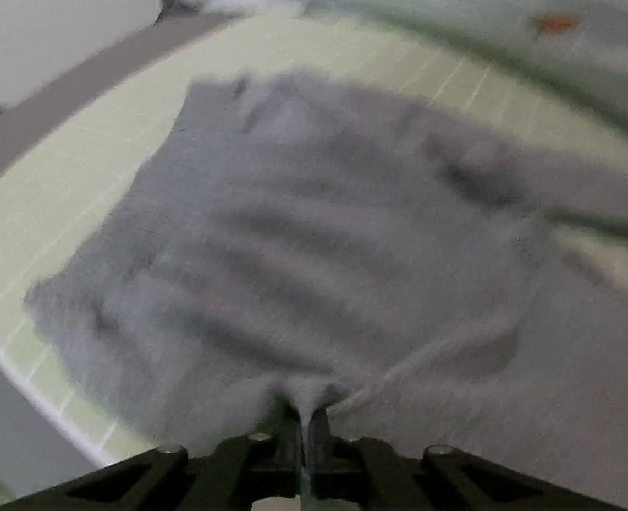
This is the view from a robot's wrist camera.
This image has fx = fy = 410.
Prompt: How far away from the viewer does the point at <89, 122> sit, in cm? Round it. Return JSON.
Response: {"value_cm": 39}

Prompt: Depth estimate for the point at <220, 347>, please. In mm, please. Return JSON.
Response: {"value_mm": 217}

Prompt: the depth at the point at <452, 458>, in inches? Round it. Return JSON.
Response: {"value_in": 3}

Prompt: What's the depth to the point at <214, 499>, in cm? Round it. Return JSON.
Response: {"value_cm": 7}

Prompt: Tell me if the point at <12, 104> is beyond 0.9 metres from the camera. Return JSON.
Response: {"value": false}

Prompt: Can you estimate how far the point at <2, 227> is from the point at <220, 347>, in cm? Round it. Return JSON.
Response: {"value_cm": 26}

